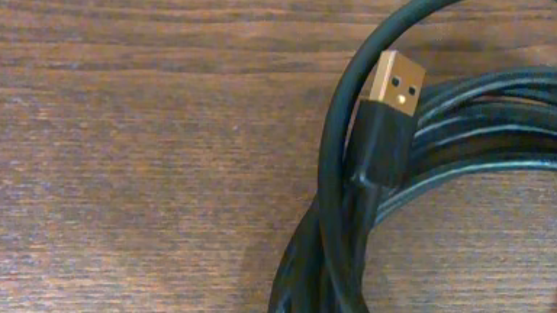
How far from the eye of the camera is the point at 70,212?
0.140m

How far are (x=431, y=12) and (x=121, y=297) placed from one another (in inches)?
4.78

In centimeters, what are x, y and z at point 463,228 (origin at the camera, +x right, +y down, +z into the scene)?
(5.6, 2.2, 13.5)

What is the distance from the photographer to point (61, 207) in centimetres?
14.0

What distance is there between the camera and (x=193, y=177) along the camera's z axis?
13.9 centimetres

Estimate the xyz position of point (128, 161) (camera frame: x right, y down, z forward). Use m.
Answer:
(-0.042, 0.002, 0.140)

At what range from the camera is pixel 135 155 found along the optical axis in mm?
141

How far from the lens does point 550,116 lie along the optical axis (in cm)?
12.2

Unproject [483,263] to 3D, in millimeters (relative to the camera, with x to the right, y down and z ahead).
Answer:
(62, 32, 134)

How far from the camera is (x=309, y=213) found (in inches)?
4.70

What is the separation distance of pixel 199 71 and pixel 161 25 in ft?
0.056

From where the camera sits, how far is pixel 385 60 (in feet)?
0.359

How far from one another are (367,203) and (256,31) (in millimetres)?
64

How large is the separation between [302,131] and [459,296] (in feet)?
0.225

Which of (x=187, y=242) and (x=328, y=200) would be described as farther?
(x=187, y=242)

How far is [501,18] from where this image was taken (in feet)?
0.462

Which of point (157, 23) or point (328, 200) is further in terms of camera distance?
point (157, 23)

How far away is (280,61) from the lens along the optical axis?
14.2 centimetres

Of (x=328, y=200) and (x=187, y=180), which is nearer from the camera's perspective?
(x=328, y=200)

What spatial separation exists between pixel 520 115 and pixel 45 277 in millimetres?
139

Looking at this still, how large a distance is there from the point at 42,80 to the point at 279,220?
7.7 cm
